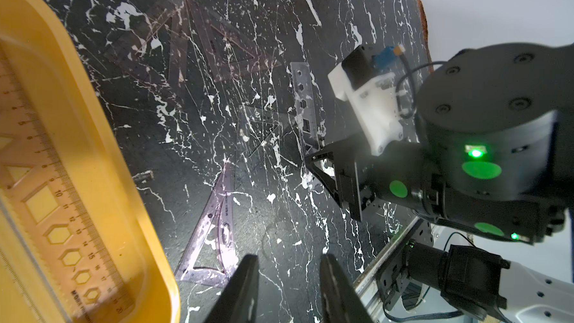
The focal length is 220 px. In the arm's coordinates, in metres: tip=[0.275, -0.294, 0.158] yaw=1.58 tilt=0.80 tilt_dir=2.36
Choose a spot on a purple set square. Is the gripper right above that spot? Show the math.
Purple set square: pixel (210, 239)
Where the gripper would land: (291, 265)
Gap right in the picture ~ 0.008 m, ignoring height (the point only appears left of the landing spot because of the viewpoint)
Gap up in the picture ~ -0.030 m, ignoring height (the point only appears above the landing spot because of the viewpoint)
Picture right, in the arm's axes = (cos(yaw), sin(yaw)) = (cos(1.58), sin(1.58)) = (-0.009, 1.000)
Picture up, in the arm's axes = (-sin(yaw), cos(yaw)) = (-1.000, -0.009)
Move = gap right * picture right + gap up * picture up = 0.008 * (-0.009, 1.000) + (-0.030) * (-1.000, -0.009) = (0.030, 0.008) m
New position = tip + move = (0.275, -0.294) + (0.030, 0.008) = (0.305, -0.286) m
Distance to move = sqrt(0.030**2 + 0.008**2) = 0.031 m
Lined up (within 0.02 m)? 0.031 >= 0.02, so no
